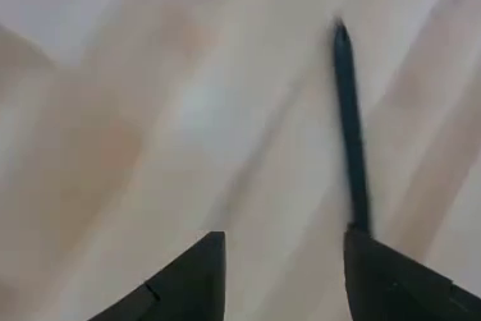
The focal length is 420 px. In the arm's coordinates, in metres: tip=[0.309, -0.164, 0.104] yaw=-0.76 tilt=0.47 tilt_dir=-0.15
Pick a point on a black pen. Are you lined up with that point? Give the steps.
Black pen: pixel (348, 123)
Spot straight below the gripper: (194, 202)
Gap right in the image: about 0.080 m
Gap up in the image: about 0.038 m
Image right, in the arm's axes = (cos(yaw), sin(yaw)) = (cos(-0.76), sin(-0.76)) = (0.725, -0.689)
Image up, in the arm's axes = (-sin(yaw), cos(yaw)) = (0.689, 0.725)
Move = gap right * image right + gap up * image up = 0.080 * (0.725, -0.689) + 0.038 * (0.689, 0.725) = (0.084, -0.028) m
Target = tip + move = (0.309, -0.164) + (0.084, -0.028) = (0.393, -0.192) m
Distance to move = sqrt(0.084^2 + (-0.028)^2) = 0.089 m
Lined up (within 0.02 m)? 0.089 >= 0.02, so no
